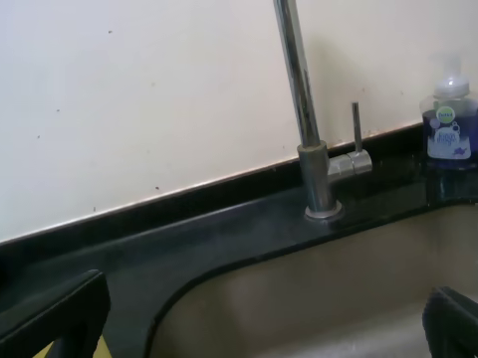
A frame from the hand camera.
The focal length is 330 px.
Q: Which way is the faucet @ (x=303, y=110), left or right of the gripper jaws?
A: right
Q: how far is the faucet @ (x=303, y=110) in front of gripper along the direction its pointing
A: 322 mm
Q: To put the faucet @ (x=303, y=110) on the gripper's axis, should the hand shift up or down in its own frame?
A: down
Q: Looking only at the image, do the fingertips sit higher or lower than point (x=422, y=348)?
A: higher
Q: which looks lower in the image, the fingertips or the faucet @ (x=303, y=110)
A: the fingertips
